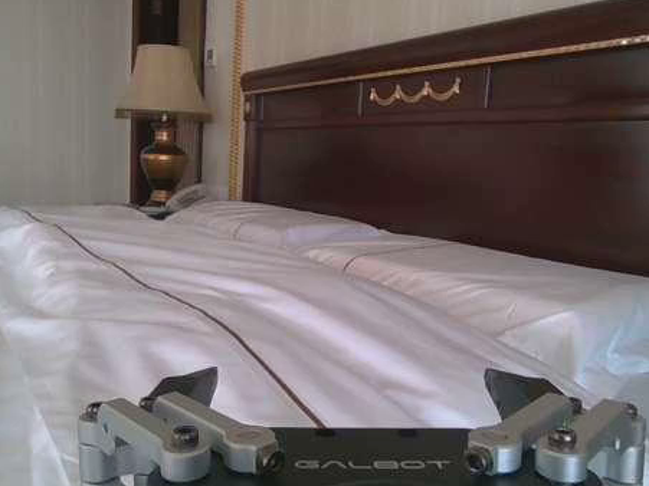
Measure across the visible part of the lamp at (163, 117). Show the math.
True size ≈ 57.5 cm
Edge pixels: (140, 47), (182, 174)
Size in the image = √((182 − 140)² + (174 − 47)²) = 134 px
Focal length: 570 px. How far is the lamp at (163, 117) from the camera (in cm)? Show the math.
Depth = focal length × true size ÷ size in the image = 570 × 57.5 ÷ 134 = 244.6 cm
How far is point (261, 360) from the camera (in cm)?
47.9
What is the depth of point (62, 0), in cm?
332.2
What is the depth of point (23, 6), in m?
3.210
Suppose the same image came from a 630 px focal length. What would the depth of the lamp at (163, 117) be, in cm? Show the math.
Depth = focal length × true size ÷ size in the image = 630 × 57.5 ÷ 134 = 270.3 cm
